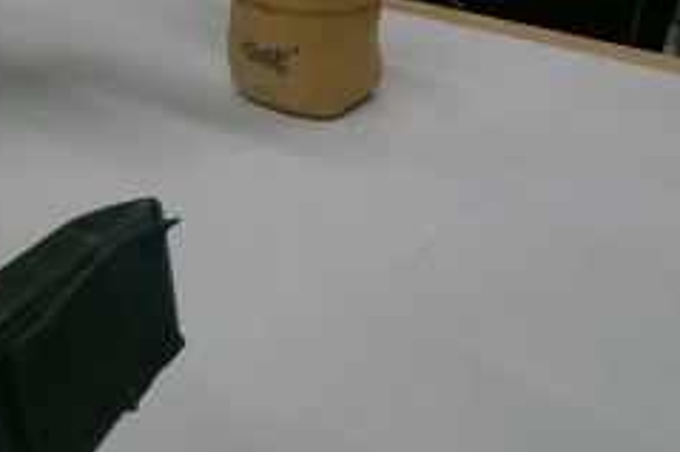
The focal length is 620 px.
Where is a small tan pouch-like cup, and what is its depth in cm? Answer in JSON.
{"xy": [305, 52], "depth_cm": 30.8}
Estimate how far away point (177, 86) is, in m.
0.359
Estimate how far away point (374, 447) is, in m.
0.167
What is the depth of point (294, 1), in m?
0.295
